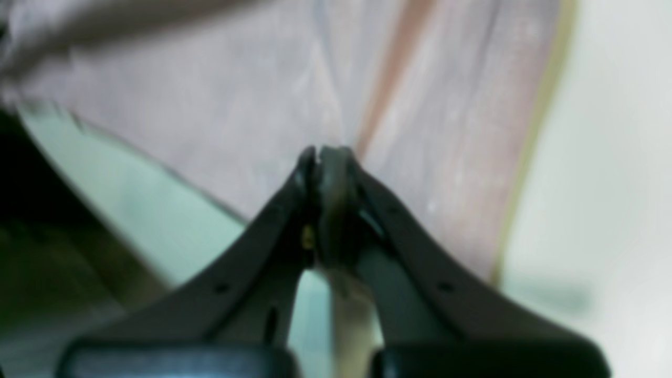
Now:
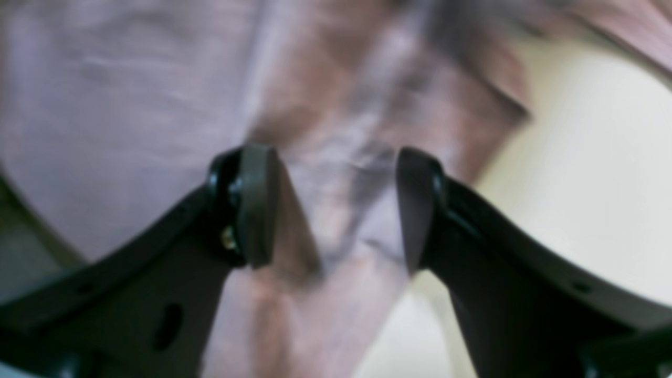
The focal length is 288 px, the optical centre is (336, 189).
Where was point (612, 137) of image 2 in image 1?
out of view
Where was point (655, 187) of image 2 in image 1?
out of view
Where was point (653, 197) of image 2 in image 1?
out of view
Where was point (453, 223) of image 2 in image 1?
on the gripper
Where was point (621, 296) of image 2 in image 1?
on the gripper
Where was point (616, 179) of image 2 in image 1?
out of view
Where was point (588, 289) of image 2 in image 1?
on the gripper
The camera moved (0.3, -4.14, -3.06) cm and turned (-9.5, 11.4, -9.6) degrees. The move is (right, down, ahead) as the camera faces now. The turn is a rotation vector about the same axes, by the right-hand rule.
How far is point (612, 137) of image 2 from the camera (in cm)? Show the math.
In image 1: out of view, so can't triangulate
Estimated depth ≈ 10.3 cm
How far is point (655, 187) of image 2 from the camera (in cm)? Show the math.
In image 1: out of view, so can't triangulate
Estimated depth ≈ 10.2 cm
